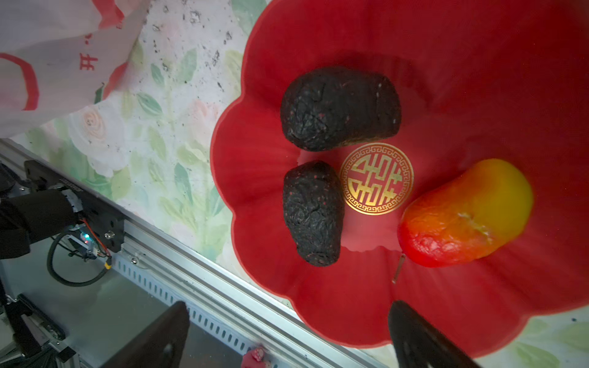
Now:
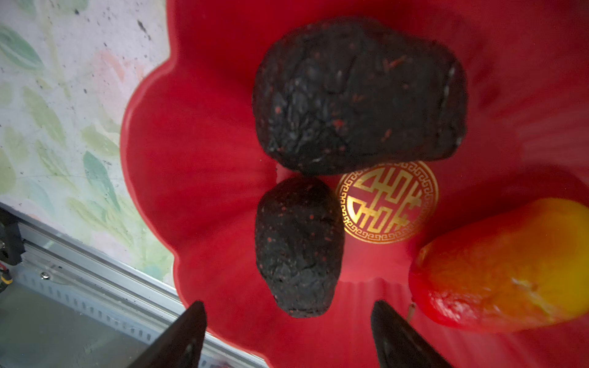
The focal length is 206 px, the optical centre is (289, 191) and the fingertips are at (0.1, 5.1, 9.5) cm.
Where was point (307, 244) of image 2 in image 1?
[313, 193]
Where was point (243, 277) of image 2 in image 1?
[276, 240]
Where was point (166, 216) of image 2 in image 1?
[231, 188]
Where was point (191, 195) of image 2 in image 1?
[245, 176]
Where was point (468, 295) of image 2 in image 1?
[431, 230]
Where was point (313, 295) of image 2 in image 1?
[321, 235]
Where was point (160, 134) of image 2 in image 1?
[231, 138]
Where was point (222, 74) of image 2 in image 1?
[265, 102]
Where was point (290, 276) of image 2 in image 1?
[304, 218]
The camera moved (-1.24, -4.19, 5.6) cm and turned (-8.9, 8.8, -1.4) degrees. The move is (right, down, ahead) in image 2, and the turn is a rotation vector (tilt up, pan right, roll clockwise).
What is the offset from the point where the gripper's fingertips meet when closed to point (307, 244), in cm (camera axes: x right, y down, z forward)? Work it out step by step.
Same point in image 1: (313, 193)
Lens distortion: small
Corrected for the turn = (313, 193) rotated by (8.9, -8.8, 1.4) degrees = (282, 161)
Disparity in y = 161 - 244 = -83 px
Pixels from centre = 161 - 191 = -30 px
Depth = (focal length × move down - pixels from centre × move ahead) / disparity = (206 × (-4.19) - (-30) × 5.6) / (-83) = (-863.14 - (-168)) / (-83) = -695.14 / (-83) = 8.4 cm
Right of the camera ≈ 0.7 cm
Down from the camera ≈ 2.0 cm
Offset = (right, down, depth) - fingertips = (0.7, 2.0, 8.4) - (0.1, 5.1, 9.5) = (0.6, -3.1, -1.1) cm
Between the fingers? no
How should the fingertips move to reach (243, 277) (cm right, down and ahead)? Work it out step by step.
Same point in image 1: (276, 240)
Lens distortion: small
Corrected for the turn = (276, 240) rotated by (8.9, -8.8, 1.4) degrees = (244, 207)
Disparity in y = 207 - 277 = -70 px
Pixels from centre = 207 - 191 = 16 px
Depth = (focal length × move down - pixels from centre × move ahead) / disparity = (206 × (-4.19) - 16 × 5.6) / (-70) = (-863.14 - 89.6) / (-70) = -952.74 / (-70) = 13.6 cm
Right of the camera ≈ -3.0 cm
Down from the camera ≈ 5.2 cm
Offset = (right, down, depth) - fingertips = (-3.0, 5.2, 13.6) - (0.1, 5.1, 9.5) = (-3.1, 0.1, 4.1) cm
Between the fingers? no
